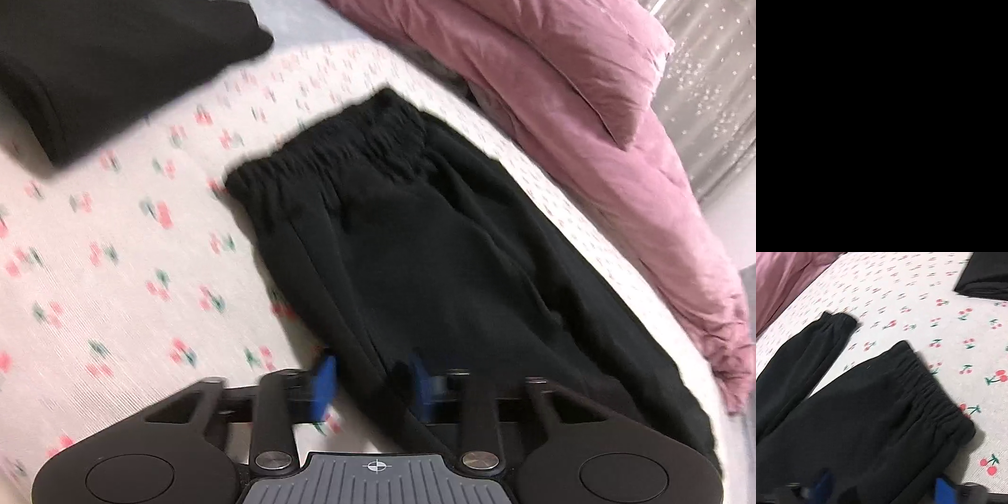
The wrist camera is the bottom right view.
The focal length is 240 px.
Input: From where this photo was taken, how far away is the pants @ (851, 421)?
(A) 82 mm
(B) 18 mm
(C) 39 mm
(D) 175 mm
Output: D
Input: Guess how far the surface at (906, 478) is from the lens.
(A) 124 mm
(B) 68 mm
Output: A
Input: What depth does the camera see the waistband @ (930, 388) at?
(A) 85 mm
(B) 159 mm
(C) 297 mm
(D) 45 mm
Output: B
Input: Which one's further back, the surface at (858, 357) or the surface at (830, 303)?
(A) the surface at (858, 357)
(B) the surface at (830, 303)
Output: B
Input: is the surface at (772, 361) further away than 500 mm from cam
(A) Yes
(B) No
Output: B
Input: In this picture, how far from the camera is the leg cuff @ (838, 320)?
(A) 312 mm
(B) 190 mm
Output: A
